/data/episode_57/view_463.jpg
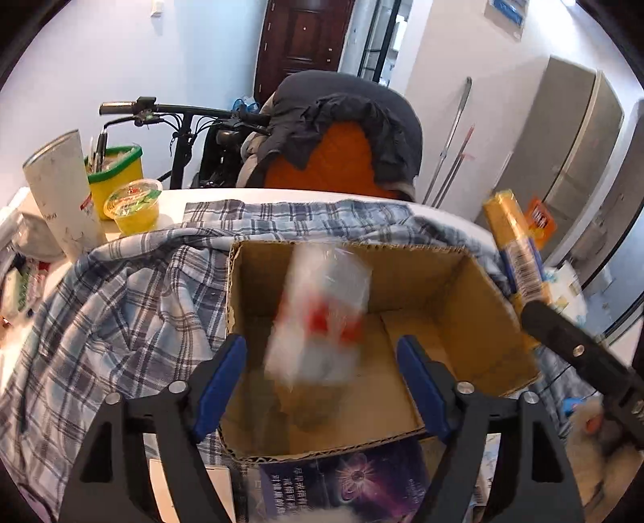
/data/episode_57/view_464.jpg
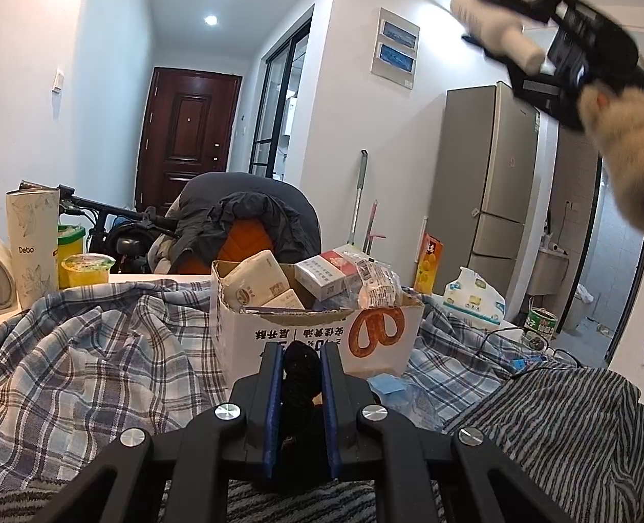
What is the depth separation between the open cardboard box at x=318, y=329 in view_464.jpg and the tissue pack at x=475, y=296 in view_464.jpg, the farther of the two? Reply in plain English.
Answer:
0.278 meters, approximately.
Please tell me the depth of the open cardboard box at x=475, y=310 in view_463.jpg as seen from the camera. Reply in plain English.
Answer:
0.191 meters or so.
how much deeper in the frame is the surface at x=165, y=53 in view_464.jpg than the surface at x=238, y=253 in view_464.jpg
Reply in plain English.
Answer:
Roughly 2.184 meters.
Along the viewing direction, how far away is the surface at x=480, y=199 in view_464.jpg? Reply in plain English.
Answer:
The depth is 1.657 meters.
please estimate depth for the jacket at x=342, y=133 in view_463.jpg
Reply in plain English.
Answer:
Roughly 0.546 meters.
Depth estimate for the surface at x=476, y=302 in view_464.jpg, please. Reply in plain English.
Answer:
Roughly 0.557 meters from the viewpoint.
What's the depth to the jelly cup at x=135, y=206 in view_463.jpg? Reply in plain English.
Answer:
The depth is 0.228 meters.
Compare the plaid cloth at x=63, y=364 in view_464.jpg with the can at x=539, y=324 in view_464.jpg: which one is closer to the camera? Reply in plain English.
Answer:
It looks like the plaid cloth is nearer.
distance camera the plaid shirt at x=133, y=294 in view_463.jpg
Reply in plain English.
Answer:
Maybe 0.199 meters.
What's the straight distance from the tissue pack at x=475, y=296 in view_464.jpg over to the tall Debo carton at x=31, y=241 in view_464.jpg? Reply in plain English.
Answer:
Straight line: 0.723 meters.
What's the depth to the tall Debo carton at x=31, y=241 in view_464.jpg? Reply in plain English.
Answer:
Somewhere near 0.263 meters.
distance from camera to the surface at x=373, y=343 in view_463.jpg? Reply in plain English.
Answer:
It's roughly 0.222 meters from the lens.
